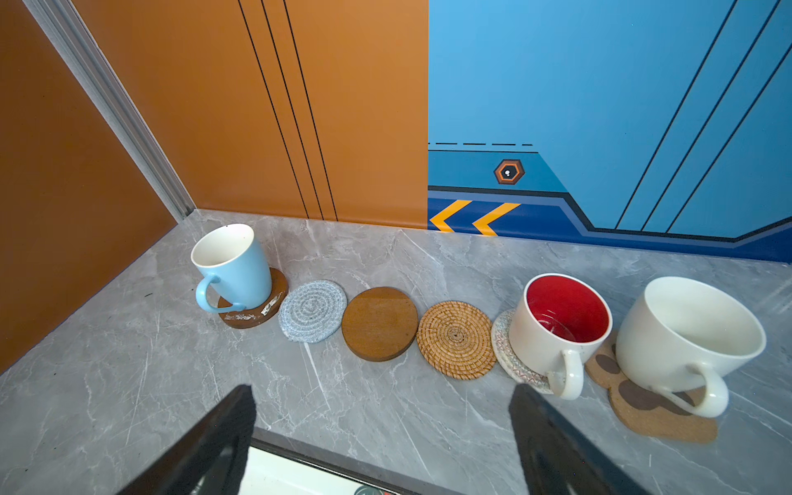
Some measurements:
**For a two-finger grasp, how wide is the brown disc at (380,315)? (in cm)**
10.8 centimeters

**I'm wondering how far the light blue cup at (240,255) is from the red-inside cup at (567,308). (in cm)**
41.9 centimeters

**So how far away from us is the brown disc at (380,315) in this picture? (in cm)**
40.2 centimeters

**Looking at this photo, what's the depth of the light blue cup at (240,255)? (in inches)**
14.4 inches

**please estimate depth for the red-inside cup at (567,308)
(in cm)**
34.2 centimeters

